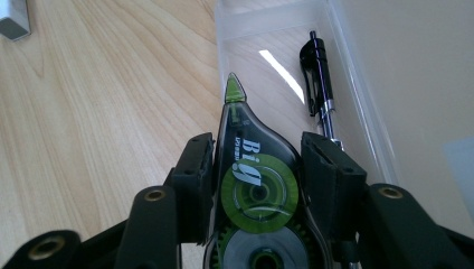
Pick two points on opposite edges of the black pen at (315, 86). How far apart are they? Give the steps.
True size ≈ 1.5 cm
Opposite edges: (305, 88), (330, 84)
Size in pixels = √((330 - 305)² + (88 - 84)²) = 25 px
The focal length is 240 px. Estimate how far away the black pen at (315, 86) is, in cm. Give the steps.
Distance = focal length · true size / size in pixels = 240 · 1.5 / 25 = 14.4 cm
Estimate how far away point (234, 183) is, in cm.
8.5
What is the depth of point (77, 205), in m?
0.149
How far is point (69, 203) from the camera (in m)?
0.150
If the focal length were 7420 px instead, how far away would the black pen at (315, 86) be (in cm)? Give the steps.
Distance = focal length · true size / size in pixels = 7420 · 1.5 / 25 = 445.2 cm
